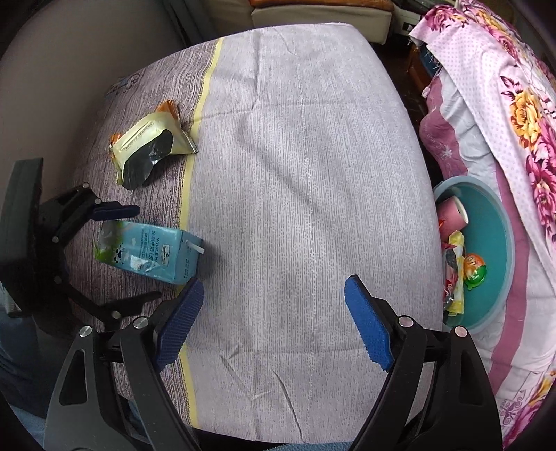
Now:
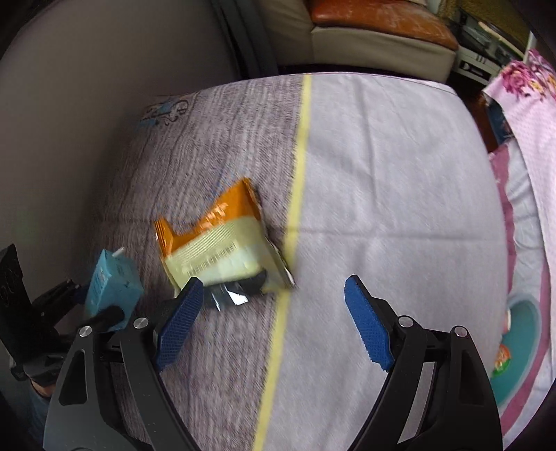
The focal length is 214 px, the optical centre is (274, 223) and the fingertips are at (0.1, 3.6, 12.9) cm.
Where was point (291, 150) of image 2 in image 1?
[201, 79]
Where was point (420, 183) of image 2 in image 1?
[297, 75]
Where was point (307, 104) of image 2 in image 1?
[217, 54]
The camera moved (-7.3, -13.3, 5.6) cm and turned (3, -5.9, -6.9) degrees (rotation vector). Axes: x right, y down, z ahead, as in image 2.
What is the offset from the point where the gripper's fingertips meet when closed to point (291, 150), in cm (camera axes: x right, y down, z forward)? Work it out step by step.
Same point in image 1: (201, 79)
Lens distortion: too large to triangulate
Depth ≈ 21.6 cm
Right of the camera ≈ 1.8 cm
Down from the camera ≈ -7.8 cm
Offset = (right, down, depth) - fingertips = (1.8, -7.8, 21.6) - (0.1, 3.6, 12.9) = (1.7, -11.4, 8.7) cm
Between the fingers? no
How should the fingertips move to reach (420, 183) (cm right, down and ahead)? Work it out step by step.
Same point in image 1: (297, 75)
Lens distortion: too large to triangulate
Depth ≈ 17.6 cm
Right of the camera ≈ 14.7 cm
Down from the camera ≈ -4.1 cm
Offset = (right, down, depth) - fingertips = (14.7, -4.1, 17.6) - (0.1, 3.6, 12.9) = (14.6, -7.7, 4.7) cm
Between the fingers? no
